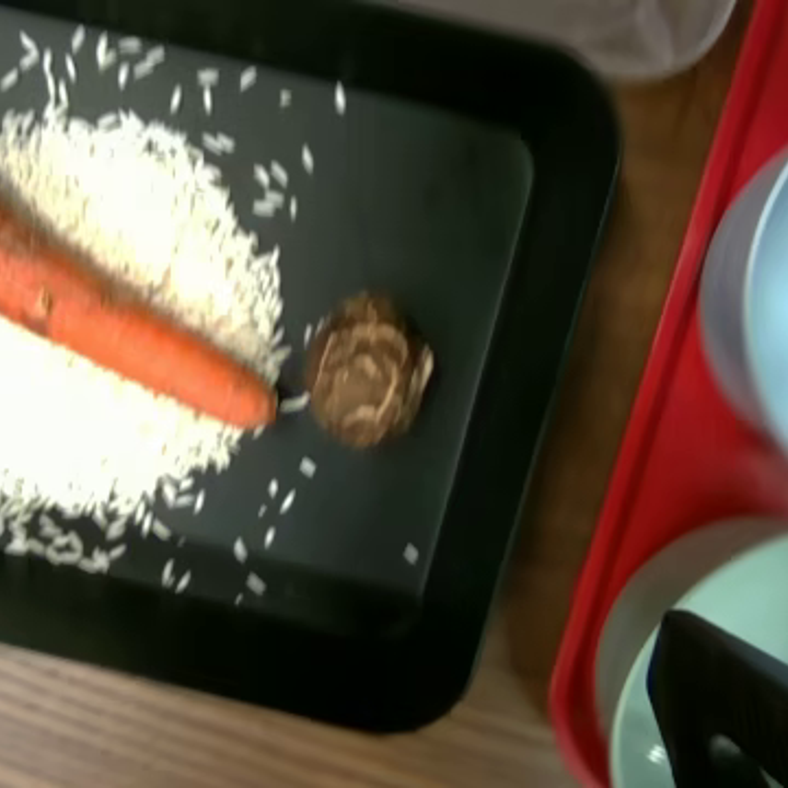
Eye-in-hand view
side-to-side offset of the red serving tray at [701, 471] from fingertips
I need it in cm.
Looks like 12.3 centimeters right.
Is the black tray at [346, 649] right of the gripper or left of it?
The answer is right.
What forward distance along the gripper's axis separates the fingertips from the red serving tray at [701, 471], in cm?
Approximately 11.8 centimeters.
up or down in the cam view to aim at the black tray at [346, 649]
The answer is down.
